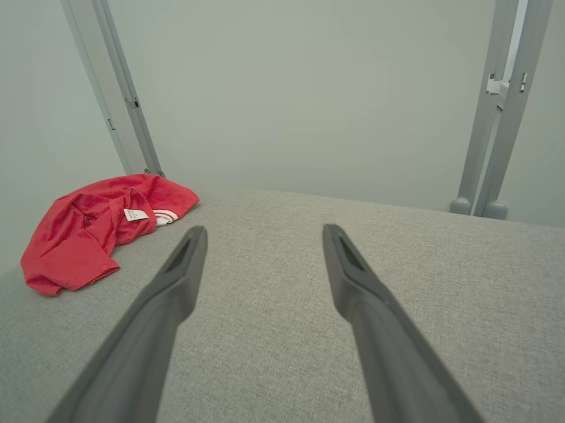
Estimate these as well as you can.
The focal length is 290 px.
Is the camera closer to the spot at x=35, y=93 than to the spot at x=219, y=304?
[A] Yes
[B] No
B
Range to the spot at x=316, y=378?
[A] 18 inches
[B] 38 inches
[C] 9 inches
C
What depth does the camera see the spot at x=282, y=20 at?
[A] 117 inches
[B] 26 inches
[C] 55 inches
B
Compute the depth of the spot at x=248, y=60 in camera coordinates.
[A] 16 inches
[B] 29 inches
B
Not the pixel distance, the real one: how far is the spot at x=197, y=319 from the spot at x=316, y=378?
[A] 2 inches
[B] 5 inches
B
